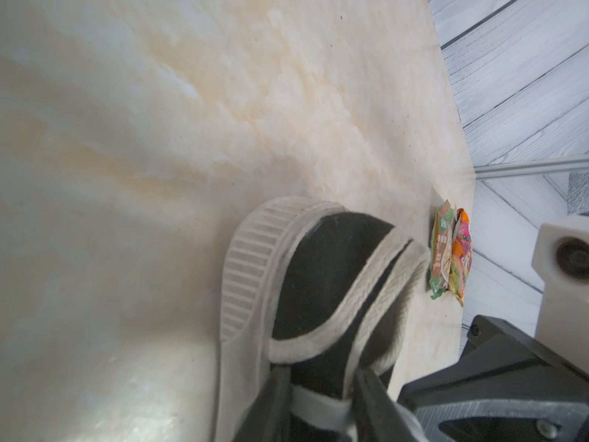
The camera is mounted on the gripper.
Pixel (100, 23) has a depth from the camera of 0.09 meters.
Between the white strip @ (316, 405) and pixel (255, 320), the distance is 0.04 meters.
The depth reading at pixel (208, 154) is 0.12 meters.
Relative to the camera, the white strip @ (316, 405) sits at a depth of 0.08 meters.
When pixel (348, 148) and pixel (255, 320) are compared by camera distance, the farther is pixel (348, 148).
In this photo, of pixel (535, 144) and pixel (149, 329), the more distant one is pixel (535, 144).
